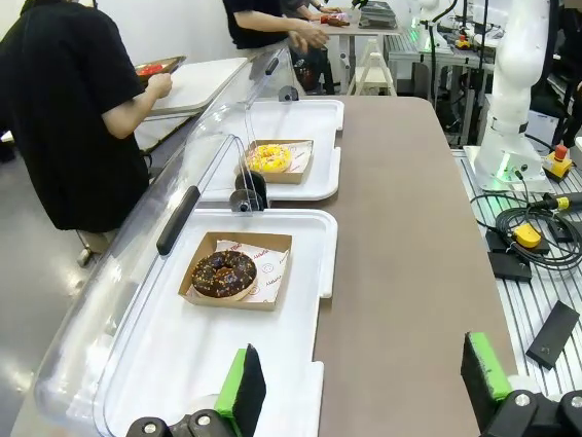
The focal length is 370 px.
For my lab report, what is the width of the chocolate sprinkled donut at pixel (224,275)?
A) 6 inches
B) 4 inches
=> B
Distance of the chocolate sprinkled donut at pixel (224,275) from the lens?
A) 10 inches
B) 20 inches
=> B
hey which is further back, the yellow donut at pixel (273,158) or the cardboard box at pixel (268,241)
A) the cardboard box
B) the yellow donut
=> B
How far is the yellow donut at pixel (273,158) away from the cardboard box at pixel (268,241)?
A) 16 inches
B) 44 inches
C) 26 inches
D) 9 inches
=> D
